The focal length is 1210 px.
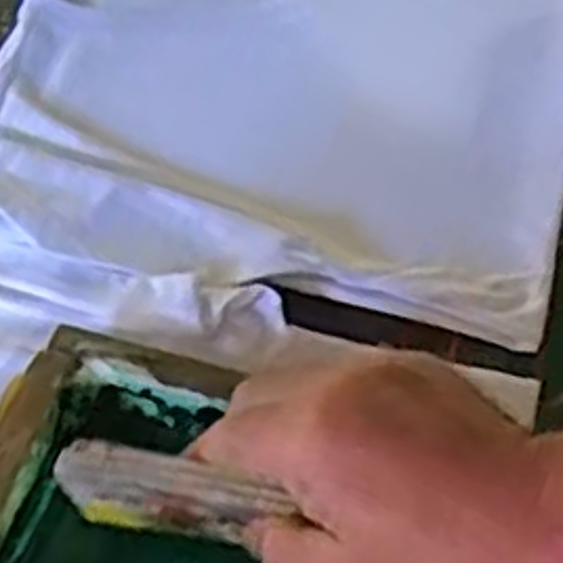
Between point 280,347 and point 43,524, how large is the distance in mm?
149

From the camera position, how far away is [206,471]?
1.547 ft

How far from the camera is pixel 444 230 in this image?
728mm

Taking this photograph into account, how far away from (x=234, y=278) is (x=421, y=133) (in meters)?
0.178

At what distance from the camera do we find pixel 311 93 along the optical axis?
769mm

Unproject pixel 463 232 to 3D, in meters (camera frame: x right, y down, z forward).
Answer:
(0.109, -0.030, 0.726)

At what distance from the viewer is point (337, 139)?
0.749 metres

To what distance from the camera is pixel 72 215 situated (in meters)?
0.671

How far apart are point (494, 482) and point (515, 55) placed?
1.510ft

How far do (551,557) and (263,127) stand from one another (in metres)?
0.398

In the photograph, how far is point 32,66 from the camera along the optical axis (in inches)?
30.54

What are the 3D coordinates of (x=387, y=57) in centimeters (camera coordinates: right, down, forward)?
(7.0, -14.8, 79.3)

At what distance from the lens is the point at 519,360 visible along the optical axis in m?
0.643

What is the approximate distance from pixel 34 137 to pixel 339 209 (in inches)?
7.37

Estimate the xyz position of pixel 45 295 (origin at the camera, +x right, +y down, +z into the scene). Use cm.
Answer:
(-12.5, 0.7, 64.7)

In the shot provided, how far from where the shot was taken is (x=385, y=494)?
0.422 meters

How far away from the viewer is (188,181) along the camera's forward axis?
71.6 centimetres

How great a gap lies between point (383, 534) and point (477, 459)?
44 mm
